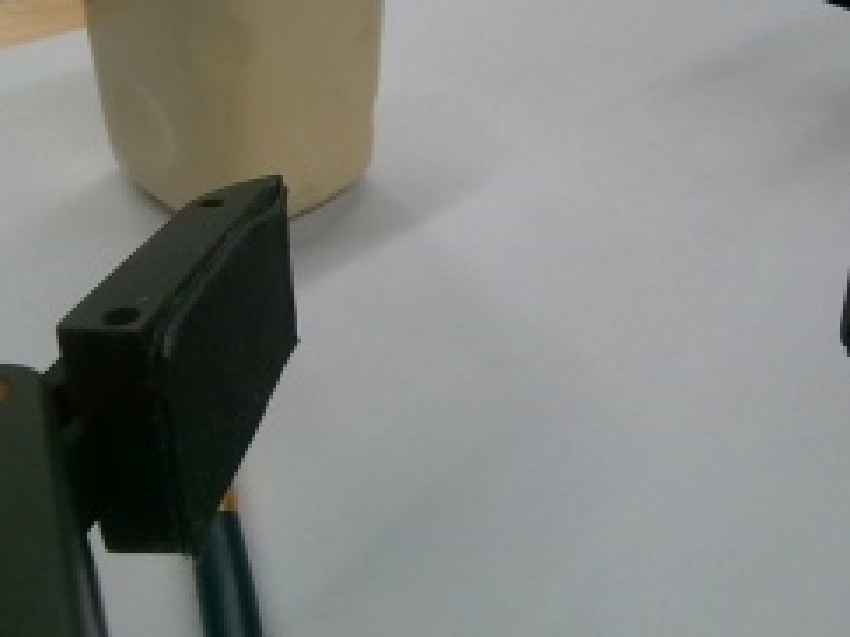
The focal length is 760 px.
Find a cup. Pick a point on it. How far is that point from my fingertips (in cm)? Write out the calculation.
Where the fingertips would meet: at (561, 230), depth ≈ 11.2 cm
Cup: at (211, 92), depth ≈ 24.2 cm
Forward = object depth − fingertip depth = 24.2 − 11.2 = 13.0 cm
Right of the fingertips ≈ -10.0 cm
Down from the fingertips ≈ -4.2 cm
Total distance = √(forward² + right² + down²) = √(13.0² + (-10.0)² + (-4.2)²) = 16.9 cm
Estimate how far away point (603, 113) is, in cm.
40.9
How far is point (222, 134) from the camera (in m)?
0.252
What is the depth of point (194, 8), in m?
0.225
